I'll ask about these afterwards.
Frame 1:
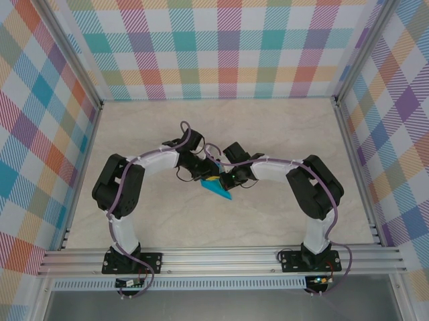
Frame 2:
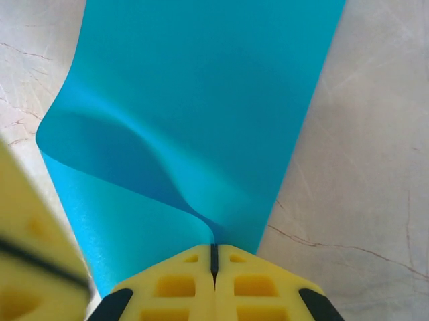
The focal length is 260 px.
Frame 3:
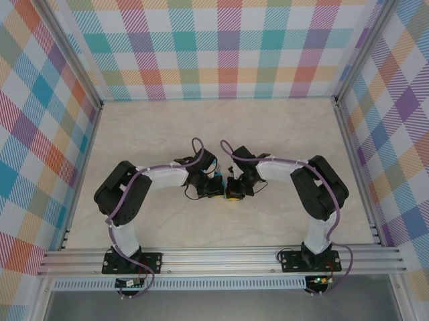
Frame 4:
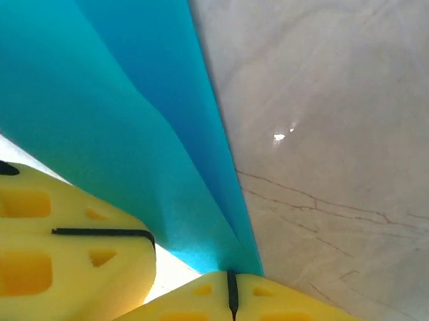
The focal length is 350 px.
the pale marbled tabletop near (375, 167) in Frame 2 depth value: 7.7 cm.
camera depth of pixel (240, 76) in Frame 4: 6.2 cm.
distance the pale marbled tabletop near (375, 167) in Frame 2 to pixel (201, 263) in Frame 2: 5.8 cm.
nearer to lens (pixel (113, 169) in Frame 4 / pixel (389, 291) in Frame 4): Pixel (389, 291) in Frame 4.
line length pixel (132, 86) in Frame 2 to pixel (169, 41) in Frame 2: 2.2 cm.
